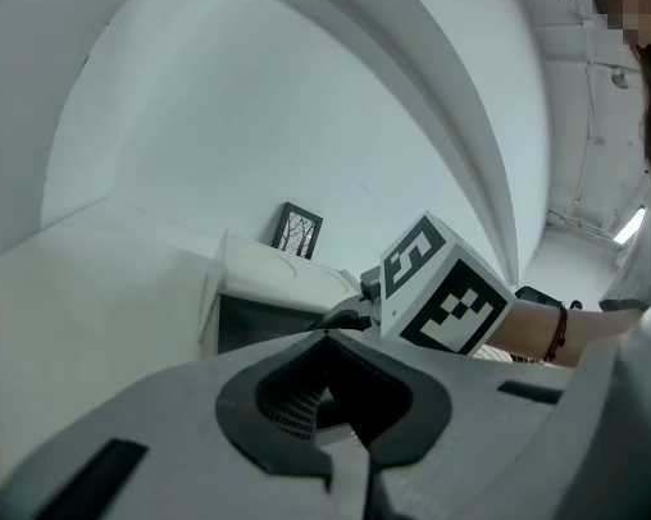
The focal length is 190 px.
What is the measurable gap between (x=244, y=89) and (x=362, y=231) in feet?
1.626

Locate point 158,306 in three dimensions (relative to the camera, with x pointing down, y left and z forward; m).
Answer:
(0.065, 0.212, 0.201)

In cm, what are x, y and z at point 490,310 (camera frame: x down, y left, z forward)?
(3.1, -9.4, 9.2)

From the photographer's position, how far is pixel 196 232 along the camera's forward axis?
38.2 centimetres

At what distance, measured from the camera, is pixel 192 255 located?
12.48 inches

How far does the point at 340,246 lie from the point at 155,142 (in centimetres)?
53.3

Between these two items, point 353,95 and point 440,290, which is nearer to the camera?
point 440,290

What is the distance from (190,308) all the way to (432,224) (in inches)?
11.64

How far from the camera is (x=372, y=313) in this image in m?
0.154

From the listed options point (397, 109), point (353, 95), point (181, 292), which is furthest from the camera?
point (397, 109)

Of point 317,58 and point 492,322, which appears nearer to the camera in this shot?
point 492,322

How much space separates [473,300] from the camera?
0.301 feet

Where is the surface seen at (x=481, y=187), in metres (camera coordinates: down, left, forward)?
(-0.395, -0.905, 0.893)

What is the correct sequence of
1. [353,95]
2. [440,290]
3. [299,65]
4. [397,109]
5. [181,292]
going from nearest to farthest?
[440,290] < [181,292] < [299,65] < [353,95] < [397,109]

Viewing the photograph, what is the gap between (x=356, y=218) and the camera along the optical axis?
571mm

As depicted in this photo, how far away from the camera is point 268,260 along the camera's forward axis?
270 mm

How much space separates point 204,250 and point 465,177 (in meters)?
1.092

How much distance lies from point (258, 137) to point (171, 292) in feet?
1.128

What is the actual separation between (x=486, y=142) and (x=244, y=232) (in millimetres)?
954

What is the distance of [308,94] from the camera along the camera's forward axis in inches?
13.79

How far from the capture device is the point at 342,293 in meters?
0.309

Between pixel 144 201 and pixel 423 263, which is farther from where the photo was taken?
pixel 144 201

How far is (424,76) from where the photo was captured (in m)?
0.430
